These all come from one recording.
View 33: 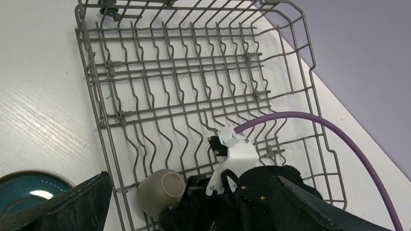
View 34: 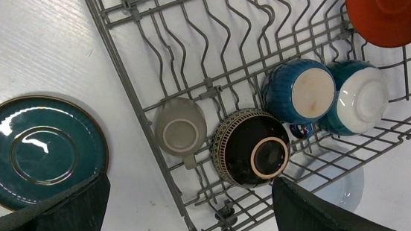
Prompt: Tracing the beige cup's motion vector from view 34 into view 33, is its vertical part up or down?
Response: Down

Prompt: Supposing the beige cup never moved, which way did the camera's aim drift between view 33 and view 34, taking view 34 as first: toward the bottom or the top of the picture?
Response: The top

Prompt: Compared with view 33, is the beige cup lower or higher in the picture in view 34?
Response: Higher

